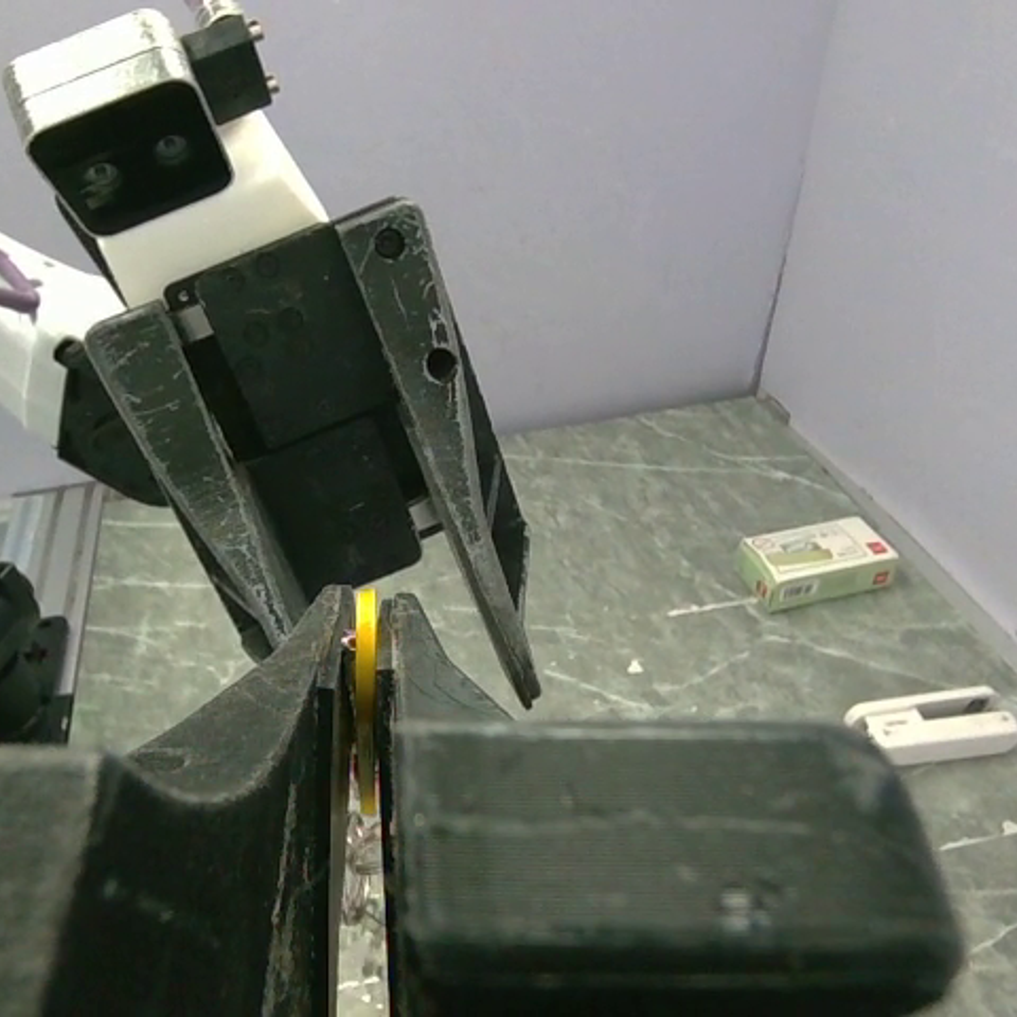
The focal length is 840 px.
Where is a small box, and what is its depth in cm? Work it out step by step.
Pixel: (835, 560)
Edges: (742, 578), (892, 549)
Size in pixels = sqrt((892 - 742)^2 + (578 - 549)^2) = 153 px
True size ≈ 12.0 cm
Distance from the camera = focal length * true size / size in pixels = 840 * 12.0 / 153 = 65.9 cm
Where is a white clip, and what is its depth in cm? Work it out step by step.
Pixel: (937, 725)
Edges: (928, 693), (937, 760)
Size in pixels = sqrt((937 - 928)^2 + (760 - 693)^2) = 68 px
True size ≈ 4.4 cm
Distance from the camera = focal length * true size / size in pixels = 840 * 4.4 / 68 = 54.4 cm
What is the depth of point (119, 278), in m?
0.221
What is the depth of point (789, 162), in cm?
78.6
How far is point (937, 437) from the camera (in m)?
0.696
